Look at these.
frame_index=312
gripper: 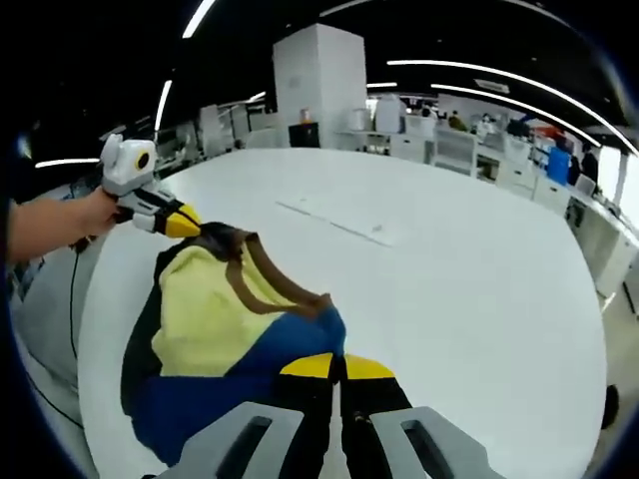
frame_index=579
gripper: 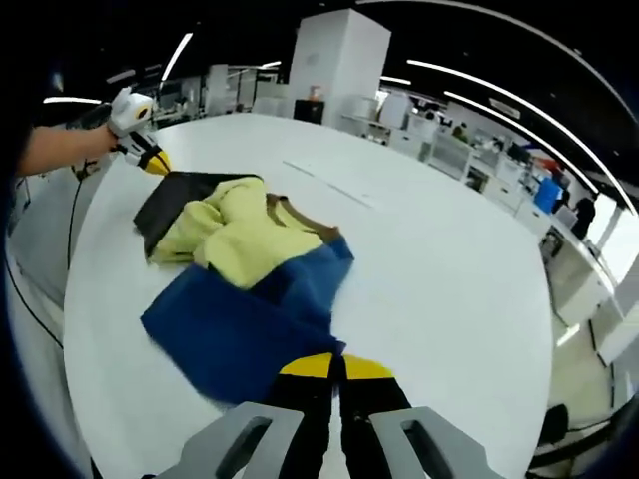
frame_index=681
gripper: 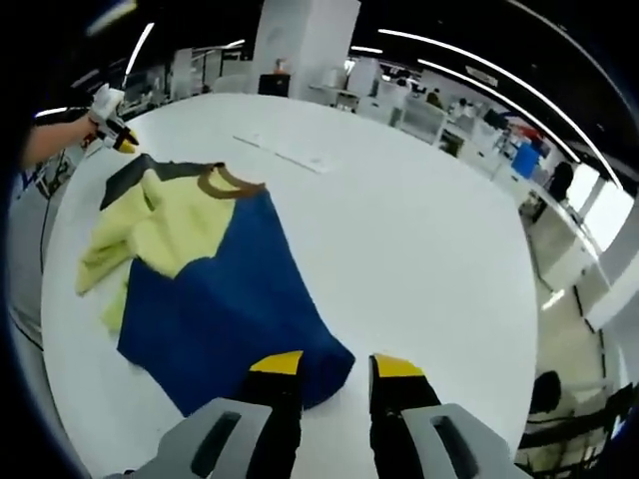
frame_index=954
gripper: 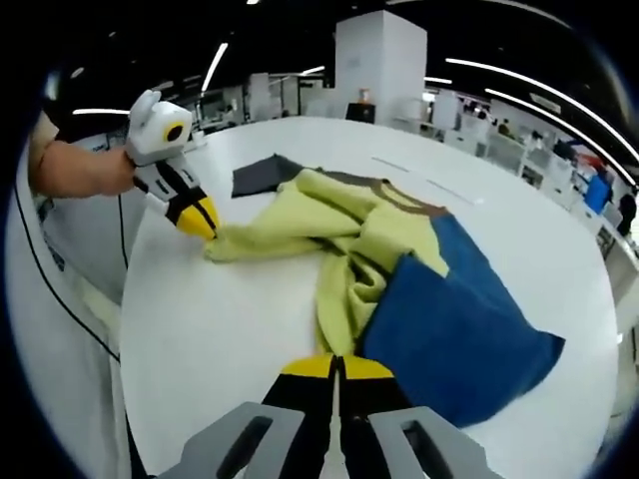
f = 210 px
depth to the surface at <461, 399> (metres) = 0.1
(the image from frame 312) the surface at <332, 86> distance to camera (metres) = 2.2
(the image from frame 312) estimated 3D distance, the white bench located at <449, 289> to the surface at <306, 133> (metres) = 2.7
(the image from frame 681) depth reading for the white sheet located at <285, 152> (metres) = 0.4
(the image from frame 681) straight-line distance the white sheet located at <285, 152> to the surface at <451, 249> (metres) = 0.4
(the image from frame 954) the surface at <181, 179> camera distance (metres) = 0.2
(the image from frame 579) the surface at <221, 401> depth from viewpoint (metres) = 0.1
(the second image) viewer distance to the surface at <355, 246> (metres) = 0.3
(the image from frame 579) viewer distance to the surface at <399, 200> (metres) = 0.4
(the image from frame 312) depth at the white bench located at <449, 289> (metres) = 0.2
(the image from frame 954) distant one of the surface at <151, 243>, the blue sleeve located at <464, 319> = surface at <151, 243>
